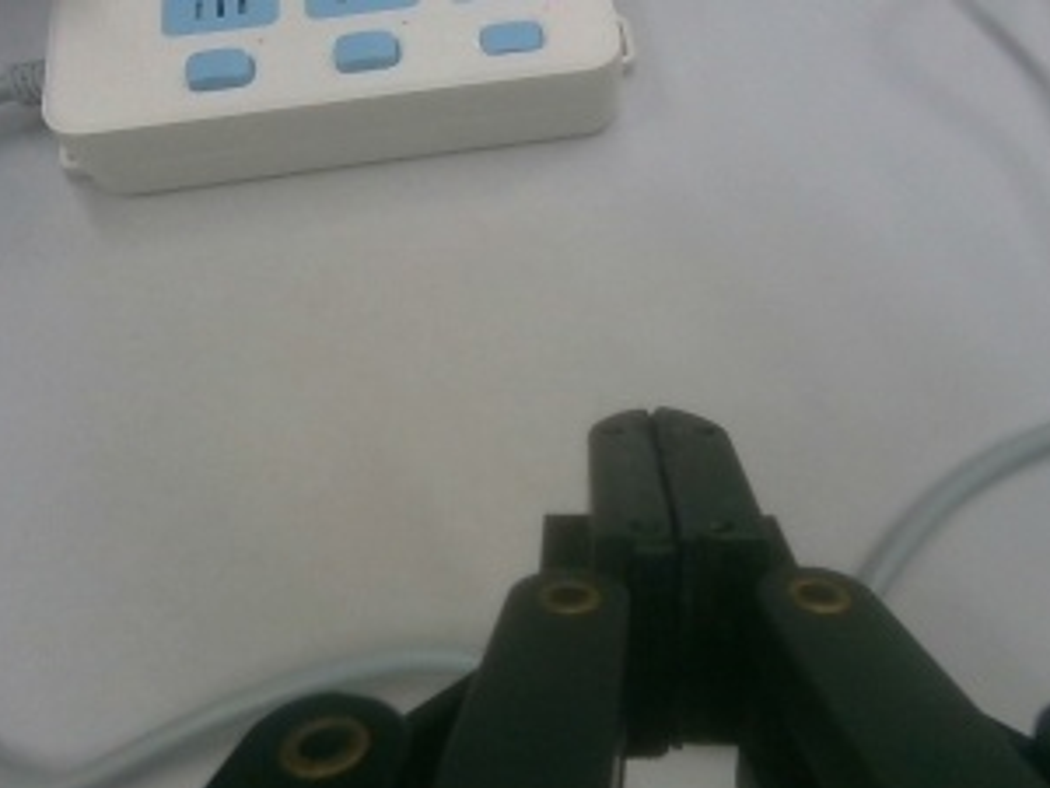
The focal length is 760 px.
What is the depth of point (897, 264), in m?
0.23
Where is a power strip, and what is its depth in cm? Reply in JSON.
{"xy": [204, 92], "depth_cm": 21.3}
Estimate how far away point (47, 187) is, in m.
0.23
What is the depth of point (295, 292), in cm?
22.4
